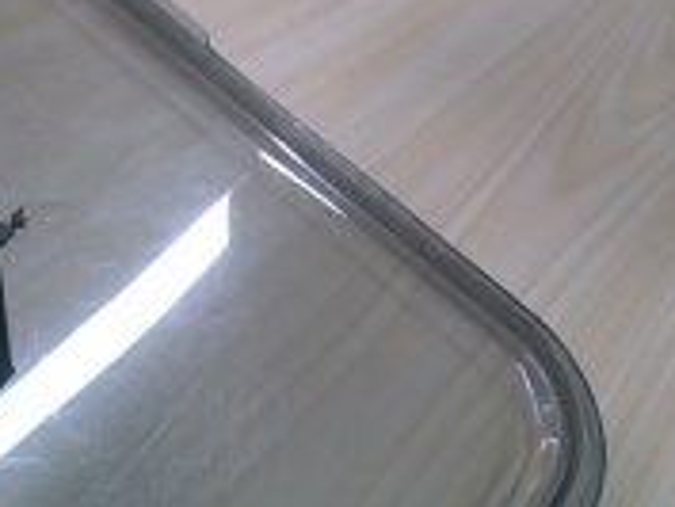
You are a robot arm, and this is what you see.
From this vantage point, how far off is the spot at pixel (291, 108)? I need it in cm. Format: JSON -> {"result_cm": 20.3}
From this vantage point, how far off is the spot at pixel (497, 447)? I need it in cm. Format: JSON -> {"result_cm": 17.0}
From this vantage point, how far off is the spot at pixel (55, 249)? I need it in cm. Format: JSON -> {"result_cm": 16.1}
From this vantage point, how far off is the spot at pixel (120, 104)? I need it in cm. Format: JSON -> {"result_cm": 18.5}
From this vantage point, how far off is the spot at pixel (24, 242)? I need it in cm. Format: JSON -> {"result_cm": 15.9}
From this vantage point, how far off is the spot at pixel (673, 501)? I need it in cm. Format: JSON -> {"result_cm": 17.6}
